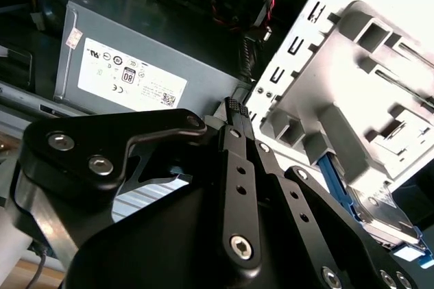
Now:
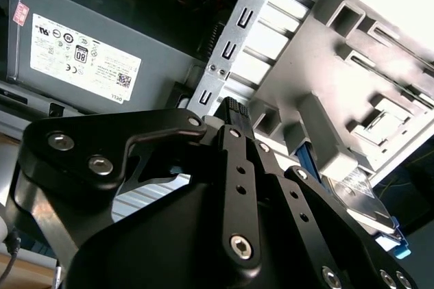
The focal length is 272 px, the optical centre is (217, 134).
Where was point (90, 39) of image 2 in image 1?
[139, 61]
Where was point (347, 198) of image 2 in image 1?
[373, 209]
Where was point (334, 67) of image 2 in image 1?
[357, 80]
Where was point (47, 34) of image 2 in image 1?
[97, 57]
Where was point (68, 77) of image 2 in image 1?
[114, 96]
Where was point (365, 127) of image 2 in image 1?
[385, 137]
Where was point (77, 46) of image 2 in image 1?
[125, 68]
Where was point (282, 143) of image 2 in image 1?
[303, 153]
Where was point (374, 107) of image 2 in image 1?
[395, 118]
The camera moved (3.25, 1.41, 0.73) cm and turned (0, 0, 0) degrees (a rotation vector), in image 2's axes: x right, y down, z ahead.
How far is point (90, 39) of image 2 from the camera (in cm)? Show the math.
In image 1: (139, 61)
Lens distortion: small
With the camera's turn undone = (139, 61) rotated by (0, 0, 0) degrees = (139, 61)
Disparity in x = 139 − 90 = 49 px
Pixels from centre = 139 − 217 = -78 px
Depth = (focal length × move right − pixels from centre × move ahead) / disparity = (272 × 3.25 − (-78) × 0.73) / 49 = (884 − (-56.94)) / 49 = 940.94 / 49 = 19.2 cm
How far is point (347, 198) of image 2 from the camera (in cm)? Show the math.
In image 1: (373, 209)
Lens distortion: small
With the camera's turn undone = (373, 209) rotated by (0, 0, 0) degrees = (373, 209)
Disparity in x = 373 − 347 = 26 px
Pixels from centre = 373 − 217 = 156 px
Depth = (focal length × move right − pixels from centre × move ahead) / disparity = (272 × 3.25 − 156 × 0.73) / 26 = (884 − 113.88) / 26 = 770.12 / 26 = 29.6 cm
